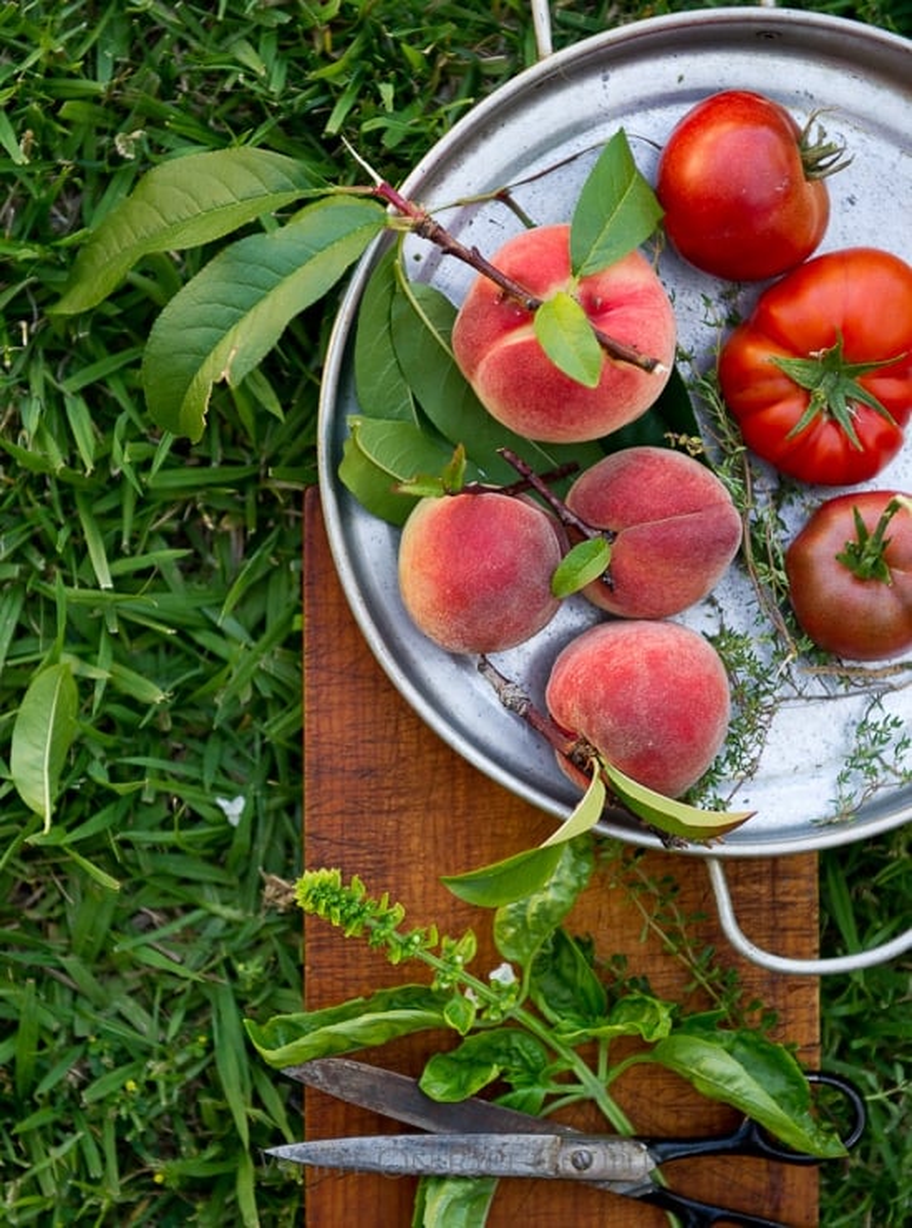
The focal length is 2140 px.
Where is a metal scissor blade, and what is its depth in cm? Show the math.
Position in the image: (481, 1157)
Endpoints: (269, 1154), (650, 1160)
Size in pixels = √((650 − 269)² + (1160 − 1154)²) = 381 px
True size ≈ 13.8 cm
Distance = focal length × true size / size in pixels = 2140 × 13.8 / 381 = 77.5 cm
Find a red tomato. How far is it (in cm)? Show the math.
Position in the image: (745, 186)
Endpoints: (720, 93), (766, 277)
Size in pixels = √((766 − 720)² + (277 − 93)²) = 190 px
True size ≈ 6.6 cm
Distance = focal length × true size / size in pixels = 2140 × 6.6 / 190 = 74.3 cm
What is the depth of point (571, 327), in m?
0.682
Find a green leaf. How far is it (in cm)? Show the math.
Position in the image: (183, 213)
Endpoints: (53, 309), (292, 160)
Size in pixels = √((292 − 53)² + (309 − 160)²) = 282 px
True size ≈ 9.5 cm
Distance = focal length × true size / size in pixels = 2140 × 9.5 / 282 = 72.1 cm
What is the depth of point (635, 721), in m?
0.726
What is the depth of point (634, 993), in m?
0.802
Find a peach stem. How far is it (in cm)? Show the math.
Position in the image: (494, 274)
Endpoints: (375, 191), (654, 370)
Size in pixels = √((654 − 375)² + (370 − 191)²) = 331 px
True size ≈ 11.0 cm
Distance = focal length × true size / size in pixels = 2140 × 11.0 / 331 = 71.1 cm
